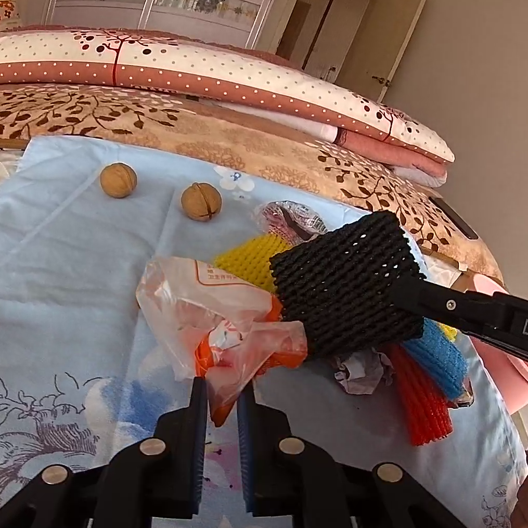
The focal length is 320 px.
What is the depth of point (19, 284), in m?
0.178
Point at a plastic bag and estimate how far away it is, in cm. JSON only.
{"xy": [218, 327], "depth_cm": 12.3}
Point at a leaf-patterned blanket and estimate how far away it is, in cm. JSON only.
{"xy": [4, 116], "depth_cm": 35.6}
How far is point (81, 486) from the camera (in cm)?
6.5
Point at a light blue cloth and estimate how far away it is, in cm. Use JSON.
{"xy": [27, 360], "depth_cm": 14.8}
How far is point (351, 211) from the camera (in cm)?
38.6
